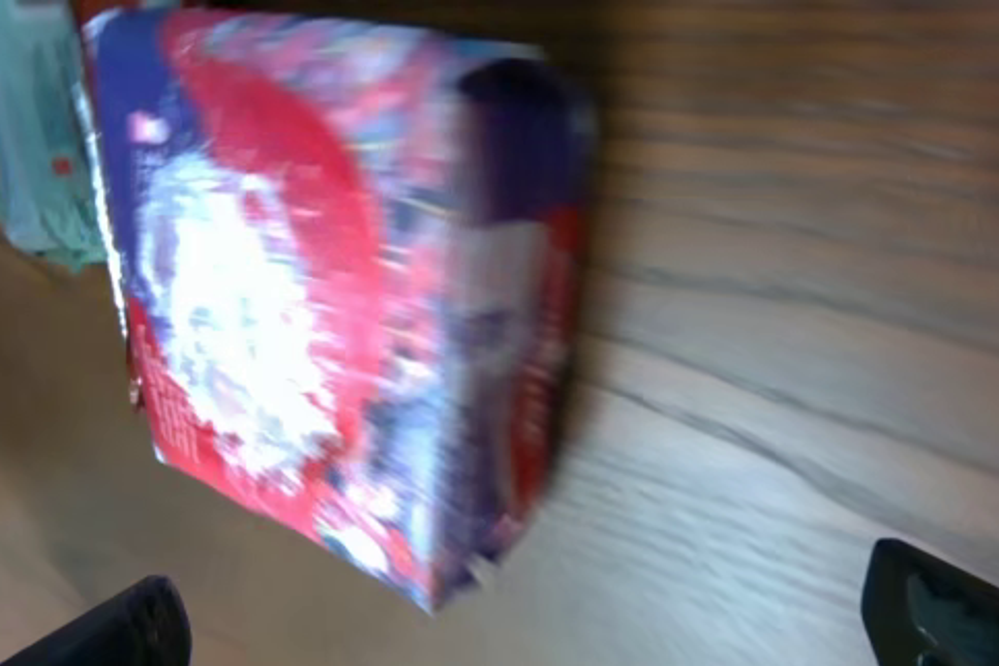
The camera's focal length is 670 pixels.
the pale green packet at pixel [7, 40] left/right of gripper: left
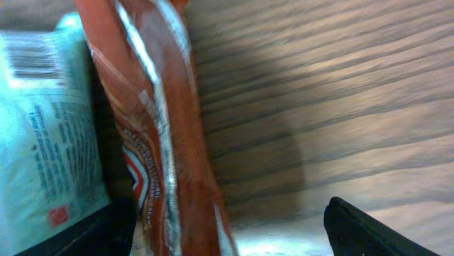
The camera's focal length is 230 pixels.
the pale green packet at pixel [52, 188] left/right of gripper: left
